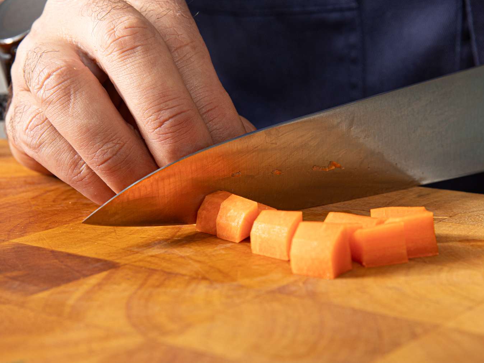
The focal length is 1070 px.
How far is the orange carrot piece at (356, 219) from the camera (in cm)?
35.5
